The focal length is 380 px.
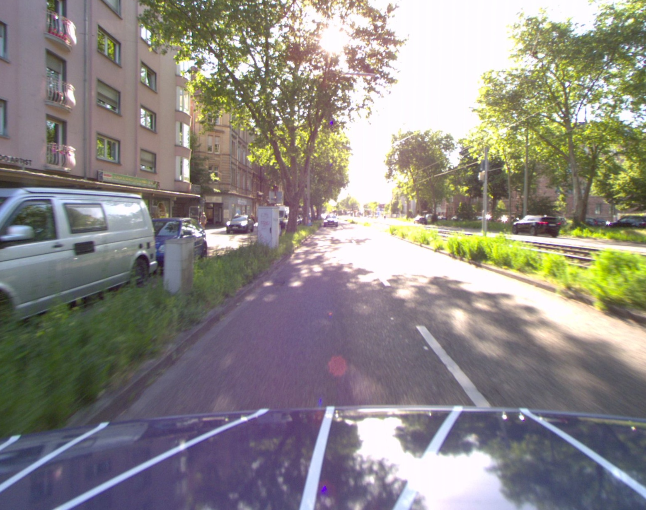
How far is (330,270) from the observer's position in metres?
11.5

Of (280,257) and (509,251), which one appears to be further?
(280,257)

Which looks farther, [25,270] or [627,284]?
[627,284]

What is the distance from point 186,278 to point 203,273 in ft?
6.48

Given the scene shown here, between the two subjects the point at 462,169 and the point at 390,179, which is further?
the point at 390,179

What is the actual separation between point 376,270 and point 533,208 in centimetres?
3870

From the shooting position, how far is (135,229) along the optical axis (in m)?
7.64

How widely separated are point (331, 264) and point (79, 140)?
14411mm

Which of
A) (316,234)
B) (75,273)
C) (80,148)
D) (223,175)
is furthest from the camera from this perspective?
(223,175)

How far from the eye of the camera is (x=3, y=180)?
555 inches

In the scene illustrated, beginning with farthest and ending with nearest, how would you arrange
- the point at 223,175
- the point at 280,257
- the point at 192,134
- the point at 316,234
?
the point at 223,175
the point at 192,134
the point at 316,234
the point at 280,257

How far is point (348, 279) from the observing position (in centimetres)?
977

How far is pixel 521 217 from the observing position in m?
42.3

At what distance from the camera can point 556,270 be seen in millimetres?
7851

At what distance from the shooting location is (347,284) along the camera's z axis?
9.33 m

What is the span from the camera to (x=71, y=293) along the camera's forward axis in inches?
224

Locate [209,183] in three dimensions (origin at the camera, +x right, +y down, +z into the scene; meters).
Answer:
(-13.50, -8.67, 44.73)

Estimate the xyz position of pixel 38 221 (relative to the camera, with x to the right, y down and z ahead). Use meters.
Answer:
(-3.98, -0.49, 5.36)

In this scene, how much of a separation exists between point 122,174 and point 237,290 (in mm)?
18085

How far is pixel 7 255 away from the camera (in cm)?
446

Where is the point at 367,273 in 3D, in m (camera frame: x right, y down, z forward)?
(1.24, 0.49, 10.50)

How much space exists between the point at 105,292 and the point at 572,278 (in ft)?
29.4

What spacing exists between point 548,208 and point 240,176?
3930 cm
